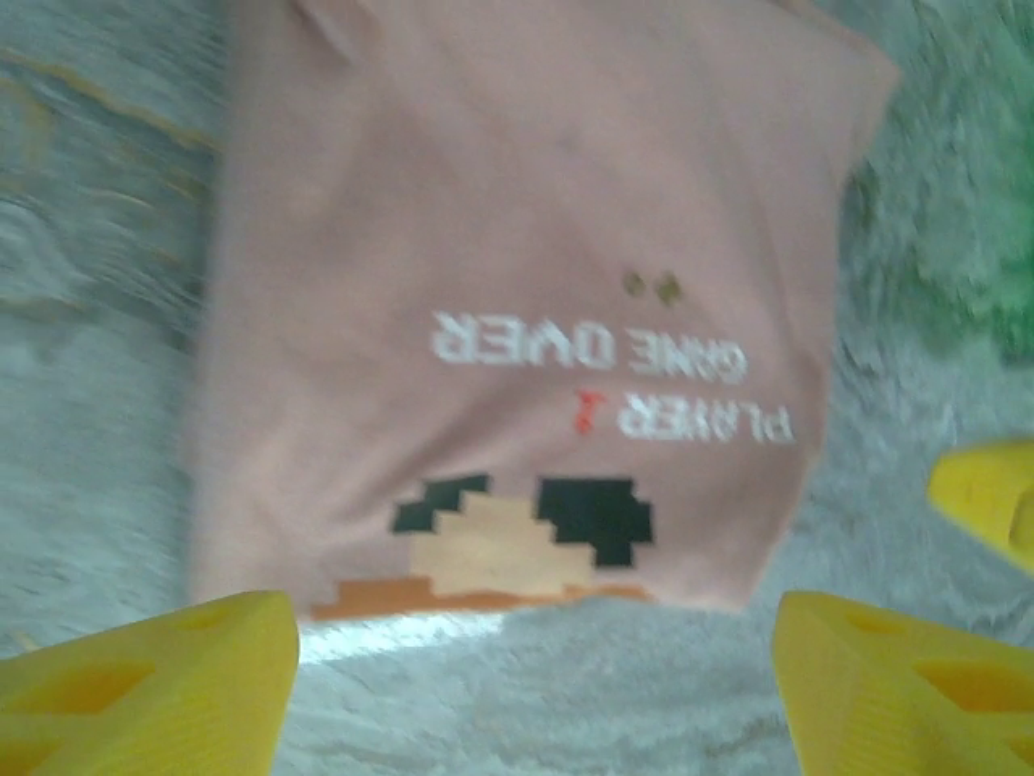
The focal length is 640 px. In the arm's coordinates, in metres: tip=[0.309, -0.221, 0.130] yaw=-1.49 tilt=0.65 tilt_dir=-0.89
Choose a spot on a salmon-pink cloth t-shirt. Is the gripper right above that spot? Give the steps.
Salmon-pink cloth t-shirt: pixel (514, 348)
Where the gripper would land: (355, 491)
Error right in the picture ≈ 0.045 m
Error up in the picture ≈ 0.036 m
Picture right, in the arm's axes = (cos(yaw), sin(yaw)) = (cos(-1.49), sin(-1.49)) = (0.081, -0.997)
Picture up, in the arm's axes = (-sin(yaw), cos(yaw)) = (0.997, 0.081)
Move = error right × picture right + error up × picture up = 0.045 × (0.081, -0.997) + 0.036 × (0.997, 0.081) = (0.040, -0.042) m
Target = tip + move = (0.309, -0.221) + (0.040, -0.042) = (0.349, -0.263) m
Length of the move = √(0.040² + (-0.042)²) = 0.058 m
Lined up (within 0.02 m)? 0.058 ≥ 0.02, so no
